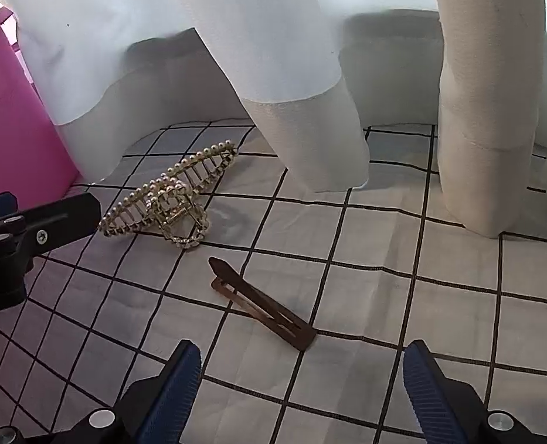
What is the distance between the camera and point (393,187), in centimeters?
approximately 21.3 cm
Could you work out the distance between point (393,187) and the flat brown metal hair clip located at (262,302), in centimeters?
approximately 10.7 cm
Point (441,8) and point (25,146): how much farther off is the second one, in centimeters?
approximately 14.5 cm
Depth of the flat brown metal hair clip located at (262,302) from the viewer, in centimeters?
approximately 17.5 cm
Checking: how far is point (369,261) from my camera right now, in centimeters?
approximately 18.8 cm
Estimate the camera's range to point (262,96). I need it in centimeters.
approximately 18.0 cm
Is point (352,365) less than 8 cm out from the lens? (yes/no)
no
